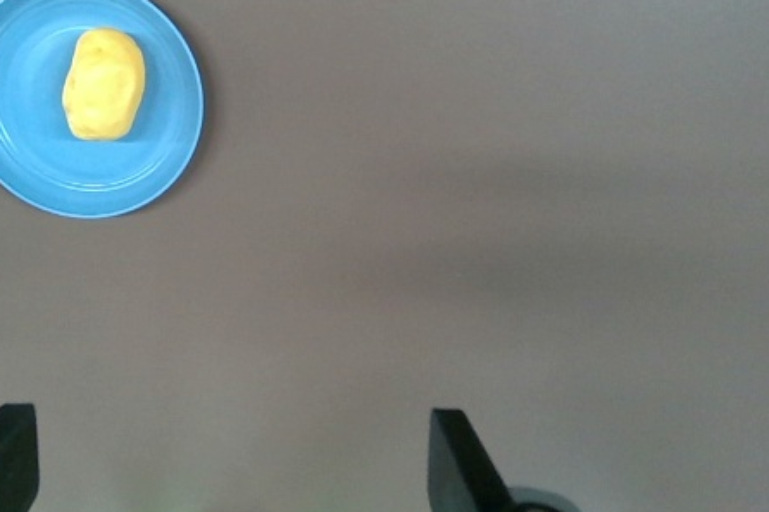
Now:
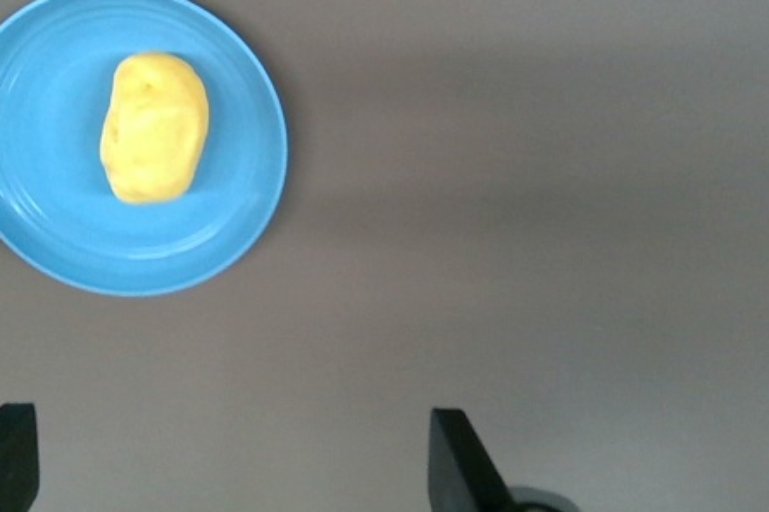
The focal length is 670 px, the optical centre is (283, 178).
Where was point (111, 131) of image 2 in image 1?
[70, 82]
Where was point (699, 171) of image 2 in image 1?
[523, 146]
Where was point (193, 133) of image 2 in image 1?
[131, 86]
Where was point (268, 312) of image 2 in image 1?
[188, 243]
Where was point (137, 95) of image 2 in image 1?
[90, 55]
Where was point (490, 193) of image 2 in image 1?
[362, 155]
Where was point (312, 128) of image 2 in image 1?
[225, 95]
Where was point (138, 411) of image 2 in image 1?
[82, 323]
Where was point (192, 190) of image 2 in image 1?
[132, 137]
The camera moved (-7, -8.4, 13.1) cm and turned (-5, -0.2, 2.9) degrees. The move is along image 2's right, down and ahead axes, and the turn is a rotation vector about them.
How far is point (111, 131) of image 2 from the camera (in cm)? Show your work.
Match in image 1: (70, 82)
Lens distortion: small
Without the rotation = (70, 82) rotated by (5, 0.2, -2.9) degrees = (63, 33)
Shift in y = 33 - 131 = -98 px
Pixels from centre = 33 - 178 = -145 px
Depth = (focal length × move down - pixels from centre × move ahead) / shift = (670 × (-8.4) - (-145) × 13.1) / (-98) = (-5628 - (-1899.5)) / (-98) = -3728.5 / (-98) = 38.0 cm
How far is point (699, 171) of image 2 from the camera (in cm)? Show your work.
Match in image 1: (523, 146)
Lens distortion: small
Without the rotation = (523, 146) rotated by (5, 0.2, -2.9) degrees = (524, 75)
Shift in x = 524 - 699 = -175 px
Pixels from centre = 524 - 283 = 241 px
Depth = (focal length × move right - pixels from centre × move ahead) / shift = (670 × (-7) - 241 × 13.1) / (-175) = (-4690 - 3157.1) / (-175) = -7847.1 / (-175) = 44.8 cm
